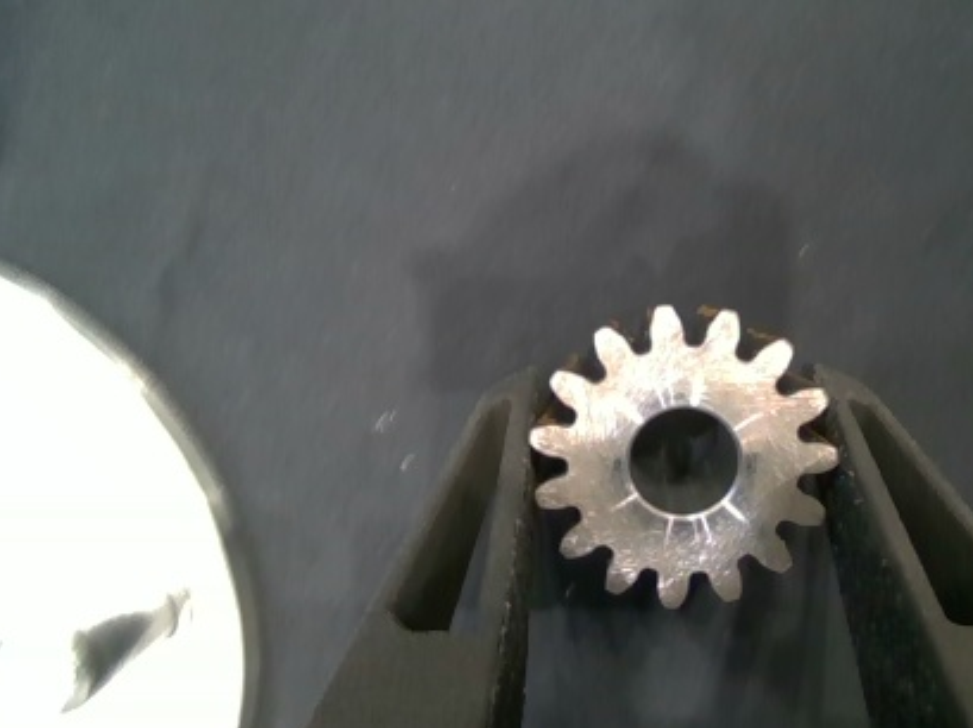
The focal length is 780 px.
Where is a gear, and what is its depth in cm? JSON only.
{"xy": [681, 448], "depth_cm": 11.9}
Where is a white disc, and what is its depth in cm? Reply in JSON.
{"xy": [10, 443], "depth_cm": 12.6}
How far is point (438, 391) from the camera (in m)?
0.13
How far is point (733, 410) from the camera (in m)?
0.10
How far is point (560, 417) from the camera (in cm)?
11.6
